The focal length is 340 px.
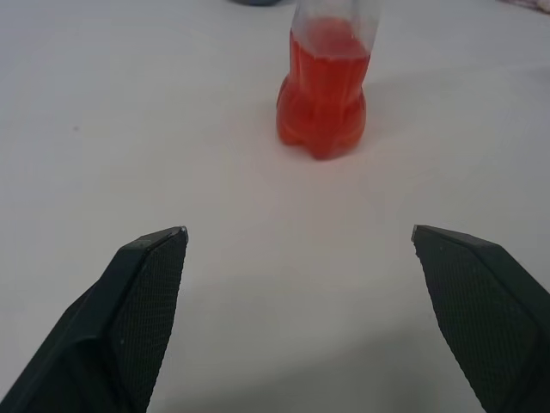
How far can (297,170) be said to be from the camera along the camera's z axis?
0.23m

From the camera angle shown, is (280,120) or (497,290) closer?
(497,290)

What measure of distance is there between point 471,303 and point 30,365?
88mm

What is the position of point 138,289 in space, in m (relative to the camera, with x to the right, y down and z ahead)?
(-0.027, 0.016, 0.068)

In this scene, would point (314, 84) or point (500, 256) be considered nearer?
point (500, 256)

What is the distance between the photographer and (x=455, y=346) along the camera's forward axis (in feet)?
0.26

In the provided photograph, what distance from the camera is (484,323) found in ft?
0.23

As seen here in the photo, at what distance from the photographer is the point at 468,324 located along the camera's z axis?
2.94 inches

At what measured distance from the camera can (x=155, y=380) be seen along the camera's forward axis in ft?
0.25

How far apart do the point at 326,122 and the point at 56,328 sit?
7.09 inches

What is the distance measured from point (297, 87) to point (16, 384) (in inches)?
7.54

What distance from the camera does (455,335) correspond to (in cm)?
8.0

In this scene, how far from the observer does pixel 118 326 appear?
0.06 m

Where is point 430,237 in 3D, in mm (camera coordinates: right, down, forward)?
(44, 8, 95)

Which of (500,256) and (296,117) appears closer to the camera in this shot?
(500,256)

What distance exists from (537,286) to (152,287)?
79 mm

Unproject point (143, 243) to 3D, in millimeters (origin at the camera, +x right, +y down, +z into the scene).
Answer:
(-31, 8, 80)

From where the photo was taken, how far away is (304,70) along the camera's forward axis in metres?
0.19

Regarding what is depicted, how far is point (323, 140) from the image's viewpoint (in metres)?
0.22

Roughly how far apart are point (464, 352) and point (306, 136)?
0.17 m
